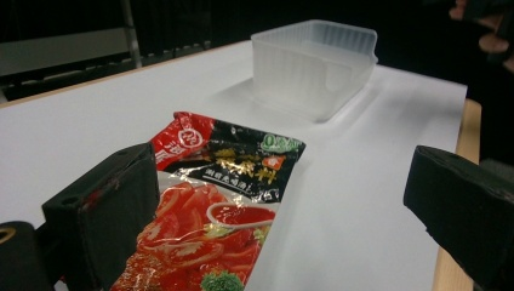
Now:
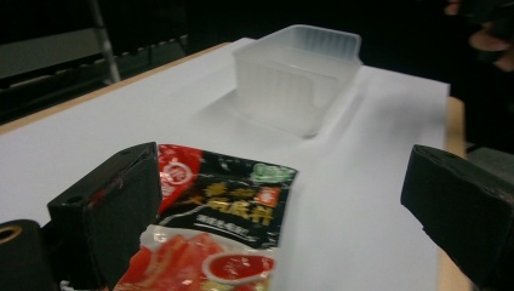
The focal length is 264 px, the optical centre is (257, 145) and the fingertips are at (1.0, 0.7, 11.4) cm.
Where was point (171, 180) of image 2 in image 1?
[184, 143]
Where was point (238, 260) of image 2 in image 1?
[240, 209]
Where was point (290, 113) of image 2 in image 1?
[303, 96]
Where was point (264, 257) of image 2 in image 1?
[265, 209]
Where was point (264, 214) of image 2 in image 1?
[269, 174]
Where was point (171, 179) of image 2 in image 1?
[184, 142]
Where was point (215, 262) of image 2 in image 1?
[218, 208]
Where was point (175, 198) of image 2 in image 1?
[186, 155]
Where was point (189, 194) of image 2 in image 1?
[200, 154]
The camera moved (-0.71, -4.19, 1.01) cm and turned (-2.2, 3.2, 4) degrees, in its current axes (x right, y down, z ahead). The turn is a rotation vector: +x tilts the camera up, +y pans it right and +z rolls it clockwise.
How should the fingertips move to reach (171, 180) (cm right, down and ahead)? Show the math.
Same point in image 1: (184, 143)
Lens distortion: small
With the camera's turn undone = (184, 143) rotated by (2.2, -3.2, -4) degrees = (167, 138)
Parallax in y = 138 - 180 = -42 px
Pixels from centre = 138 - 145 = -7 px
Depth = (focal length * move down - pixels from centre * move ahead) / parallax = (264 * (-4.19) - (-7) * 1.01) / (-42) = (-1106.16 - (-7.07)) / (-42) = -1099.09 / (-42) = 26.2 cm
Right of the camera = (x - centre x) * depth / focal length = (171 - 257) * 26.2 / 264 = -8.5 cm
Down from the camera = (y - centre y) * depth / focal length = (180 - 145) * 26.2 / 264 = 3.5 cm
From the fingertips = (right, down, depth) - fingertips = (-8.5, 3.5, 26.2) - (1.0, 0.7, 11.4) = (-9.5, 2.8, 14.8) cm
Would the fingertips close on that exact spot? no
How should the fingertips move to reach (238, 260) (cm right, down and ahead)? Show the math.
Same point in image 1: (240, 209)
Lens distortion: small
With the camera's turn undone = (240, 209) rotated by (2.2, -3.2, -4) degrees = (229, 200)
Parallax in y = 200 - 260 = -60 px
Pixels from centre = 200 - 145 = 55 px
Depth = (focal length * move down - pixels from centre * move ahead) / parallax = (264 * (-4.19) - 55 * 1.01) / (-60) = (-1106.16 - 55.55) / (-60) = -1161.71 / (-60) = 19.4 cm
Right of the camera = (x - centre x) * depth / focal length = (238 - 257) * 19.4 / 264 = -1.4 cm
Down from the camera = (y - centre y) * depth / focal length = (260 - 145) * 19.4 / 264 = 8.5 cm
From the fingertips = (right, down, depth) - fingertips = (-1.4, 8.5, 19.4) - (1.0, 0.7, 11.4) = (-2.4, 7.8, 8.0) cm
Would the fingertips close on that exact spot? no
